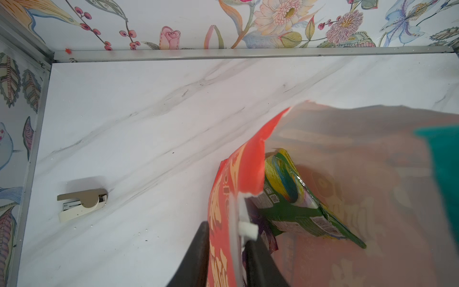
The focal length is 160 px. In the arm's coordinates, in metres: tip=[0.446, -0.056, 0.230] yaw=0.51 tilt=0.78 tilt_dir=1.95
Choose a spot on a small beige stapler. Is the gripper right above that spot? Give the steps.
Small beige stapler: at (93, 197)
Going straight down, the gripper lands at: (227, 231)
Offset right in the picture ≈ -0.193 m
Offset up in the picture ≈ 0.014 m
Picture right, in the arm's axes = (cos(yaw), sin(yaw)) = (cos(0.51), sin(0.51)) = (0.873, 0.488)
Picture up, in the arm's axes = (-sin(yaw), cos(yaw)) = (-0.488, 0.873)
Move = offset right × picture right + offset up × picture up = -0.193 × (0.873, 0.488) + 0.014 × (-0.488, 0.873) = (-0.175, -0.082) m
Goal = tip + move = (0.446, -0.056) + (-0.175, -0.082) = (0.271, -0.138) m
Distance to move = √((-0.175)² + (-0.082)²) = 0.193 m
Lined up (within 0.02 m)? 0.193 ≥ 0.02, so no
